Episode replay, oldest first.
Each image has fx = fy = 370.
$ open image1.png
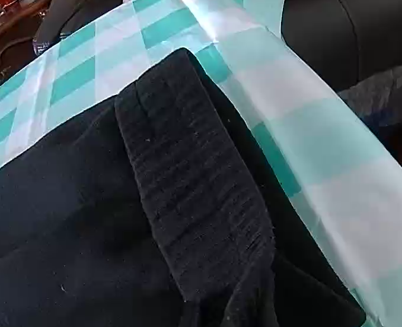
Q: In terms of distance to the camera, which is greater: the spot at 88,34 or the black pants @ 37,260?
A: spot at 88,34
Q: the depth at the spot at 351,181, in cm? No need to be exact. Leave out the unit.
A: 17
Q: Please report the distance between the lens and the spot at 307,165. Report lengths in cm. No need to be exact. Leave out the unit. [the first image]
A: 19
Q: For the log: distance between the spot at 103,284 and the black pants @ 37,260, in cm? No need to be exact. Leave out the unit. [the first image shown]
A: 5
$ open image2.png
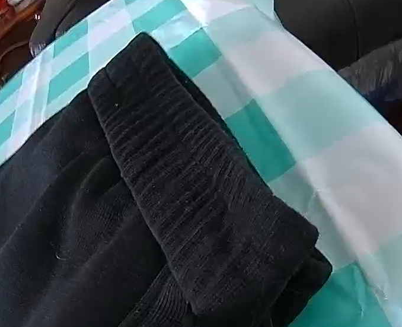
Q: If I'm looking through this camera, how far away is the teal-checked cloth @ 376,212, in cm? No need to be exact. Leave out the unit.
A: 14
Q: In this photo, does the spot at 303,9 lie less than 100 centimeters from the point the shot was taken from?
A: Yes.
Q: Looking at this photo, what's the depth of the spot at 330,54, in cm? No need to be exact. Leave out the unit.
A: 65
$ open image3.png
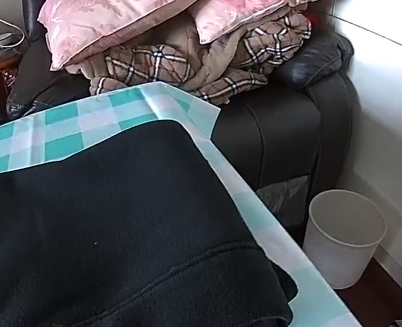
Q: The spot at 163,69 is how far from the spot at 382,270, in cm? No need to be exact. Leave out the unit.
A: 88
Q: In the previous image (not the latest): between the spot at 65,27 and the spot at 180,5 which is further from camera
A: spot at 65,27
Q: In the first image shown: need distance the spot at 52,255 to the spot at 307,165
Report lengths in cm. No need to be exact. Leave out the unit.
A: 14
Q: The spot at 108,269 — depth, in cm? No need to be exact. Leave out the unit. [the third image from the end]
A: 16
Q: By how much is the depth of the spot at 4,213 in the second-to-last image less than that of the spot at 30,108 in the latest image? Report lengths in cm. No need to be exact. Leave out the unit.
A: 47
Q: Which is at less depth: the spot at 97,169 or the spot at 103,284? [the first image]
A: spot at 103,284
